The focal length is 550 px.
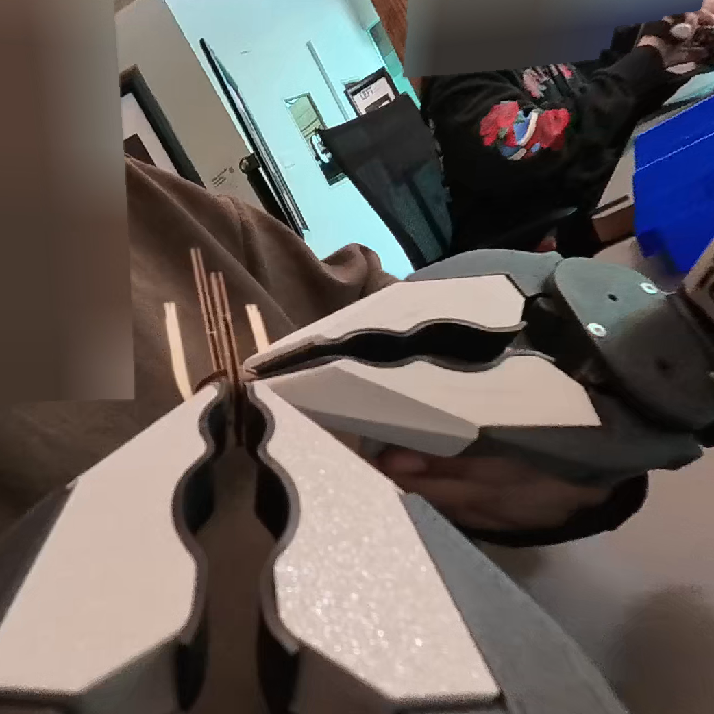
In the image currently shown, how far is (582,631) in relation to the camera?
25.1cm

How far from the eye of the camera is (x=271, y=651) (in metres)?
0.069

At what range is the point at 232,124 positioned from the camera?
423.2cm

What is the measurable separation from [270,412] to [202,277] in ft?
0.254

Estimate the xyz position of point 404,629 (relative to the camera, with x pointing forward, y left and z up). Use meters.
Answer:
(0.070, -0.006, -0.035)

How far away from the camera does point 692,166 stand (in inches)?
20.92

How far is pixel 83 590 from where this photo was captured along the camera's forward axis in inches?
2.59

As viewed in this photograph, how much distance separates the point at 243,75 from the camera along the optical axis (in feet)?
15.052

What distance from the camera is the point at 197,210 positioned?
38.2 centimetres

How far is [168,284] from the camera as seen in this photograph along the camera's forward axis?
12.81 inches

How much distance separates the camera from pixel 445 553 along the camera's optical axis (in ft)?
0.277

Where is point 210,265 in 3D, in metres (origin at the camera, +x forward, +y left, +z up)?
(0.352, 0.097, 0.058)

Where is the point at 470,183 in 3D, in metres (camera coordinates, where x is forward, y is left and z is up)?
(1.184, -0.191, 0.320)
